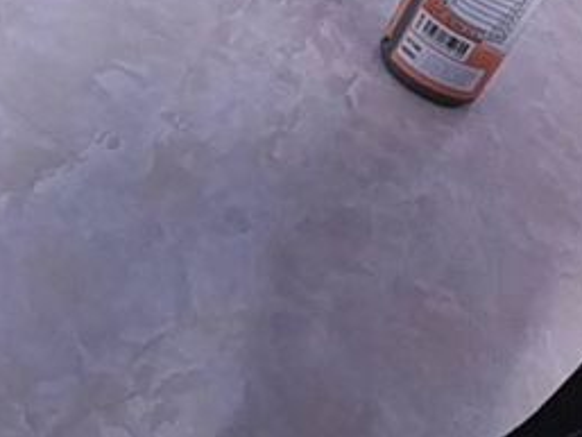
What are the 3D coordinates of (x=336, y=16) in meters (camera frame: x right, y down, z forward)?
(0.022, -0.096, 0.373)

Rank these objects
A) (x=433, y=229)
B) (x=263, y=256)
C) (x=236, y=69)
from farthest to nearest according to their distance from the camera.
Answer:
(x=236, y=69)
(x=433, y=229)
(x=263, y=256)

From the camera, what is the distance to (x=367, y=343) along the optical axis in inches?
9.94

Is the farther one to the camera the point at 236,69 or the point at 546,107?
the point at 546,107

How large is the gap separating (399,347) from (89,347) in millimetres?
100

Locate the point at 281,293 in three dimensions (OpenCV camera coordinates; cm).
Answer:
(-0.3, 2.4, 25.2)

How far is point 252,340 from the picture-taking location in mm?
236

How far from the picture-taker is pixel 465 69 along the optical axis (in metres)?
0.340

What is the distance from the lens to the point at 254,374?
0.228 m

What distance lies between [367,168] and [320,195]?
0.029 m

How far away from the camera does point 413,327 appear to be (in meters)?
0.263

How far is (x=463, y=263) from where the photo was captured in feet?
0.961

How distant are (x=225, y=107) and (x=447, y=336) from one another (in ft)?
0.386

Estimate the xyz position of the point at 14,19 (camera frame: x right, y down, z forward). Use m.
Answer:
(-0.106, -0.079, 0.292)

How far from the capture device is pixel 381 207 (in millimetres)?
297

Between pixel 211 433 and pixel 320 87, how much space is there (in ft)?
0.552

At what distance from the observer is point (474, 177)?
12.99 inches

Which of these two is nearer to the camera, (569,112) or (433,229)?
(433,229)

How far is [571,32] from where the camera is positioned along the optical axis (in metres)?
0.473

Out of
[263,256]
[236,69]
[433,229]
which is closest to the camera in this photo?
[263,256]

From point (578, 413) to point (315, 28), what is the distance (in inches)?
9.97

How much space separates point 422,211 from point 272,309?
8.5 cm
